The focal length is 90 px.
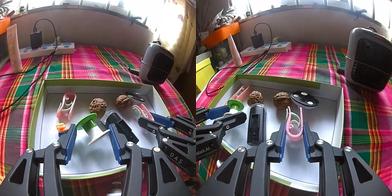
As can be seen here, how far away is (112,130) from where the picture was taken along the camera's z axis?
10.1 centimetres

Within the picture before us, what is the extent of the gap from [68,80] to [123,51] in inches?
17.24

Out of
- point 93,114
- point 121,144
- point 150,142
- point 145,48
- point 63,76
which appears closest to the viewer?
point 121,144

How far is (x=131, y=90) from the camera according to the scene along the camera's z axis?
0.665 ft

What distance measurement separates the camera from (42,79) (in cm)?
18.8

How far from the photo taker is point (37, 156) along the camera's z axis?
0.056 m

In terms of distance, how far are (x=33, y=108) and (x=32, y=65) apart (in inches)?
6.83

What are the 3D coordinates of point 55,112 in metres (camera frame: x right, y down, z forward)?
(-0.070, 0.024, 0.142)

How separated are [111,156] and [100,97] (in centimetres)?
11.2

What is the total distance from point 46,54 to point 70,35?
0.651 feet

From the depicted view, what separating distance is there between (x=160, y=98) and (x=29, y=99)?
0.281 meters

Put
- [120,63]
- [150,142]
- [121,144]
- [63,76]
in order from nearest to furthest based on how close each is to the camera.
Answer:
[121,144]
[150,142]
[63,76]
[120,63]

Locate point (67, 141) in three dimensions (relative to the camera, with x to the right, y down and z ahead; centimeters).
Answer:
(-2.9, 4.1, 7.8)

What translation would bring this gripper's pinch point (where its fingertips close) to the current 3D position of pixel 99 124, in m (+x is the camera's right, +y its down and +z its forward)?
(0.010, 0.002, 0.018)

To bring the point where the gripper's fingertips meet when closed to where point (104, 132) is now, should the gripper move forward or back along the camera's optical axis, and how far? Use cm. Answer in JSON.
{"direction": "back", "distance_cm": 3.1}

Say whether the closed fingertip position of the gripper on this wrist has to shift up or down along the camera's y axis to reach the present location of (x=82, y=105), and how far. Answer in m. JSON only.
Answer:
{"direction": "up", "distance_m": 0.027}

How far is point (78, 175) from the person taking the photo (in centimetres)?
8.8

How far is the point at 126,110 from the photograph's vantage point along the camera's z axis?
0.586ft

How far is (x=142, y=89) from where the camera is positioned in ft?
0.678

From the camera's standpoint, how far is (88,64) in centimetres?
27.0

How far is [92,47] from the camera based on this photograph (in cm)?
39.6

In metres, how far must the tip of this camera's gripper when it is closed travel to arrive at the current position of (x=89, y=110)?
0.029

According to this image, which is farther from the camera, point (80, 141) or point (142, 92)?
point (142, 92)

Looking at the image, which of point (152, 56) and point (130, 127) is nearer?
point (130, 127)

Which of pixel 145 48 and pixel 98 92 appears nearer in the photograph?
pixel 98 92

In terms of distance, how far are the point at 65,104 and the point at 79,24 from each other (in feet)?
1.419

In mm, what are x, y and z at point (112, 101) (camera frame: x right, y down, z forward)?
(29, 7, 185)
